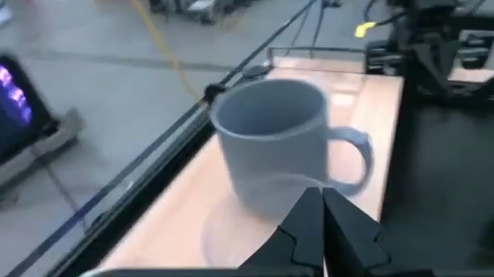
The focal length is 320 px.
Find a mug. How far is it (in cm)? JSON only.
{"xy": [268, 112], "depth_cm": 26.7}
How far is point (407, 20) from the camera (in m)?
0.461
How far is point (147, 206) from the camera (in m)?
0.499
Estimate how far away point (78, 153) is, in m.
2.085
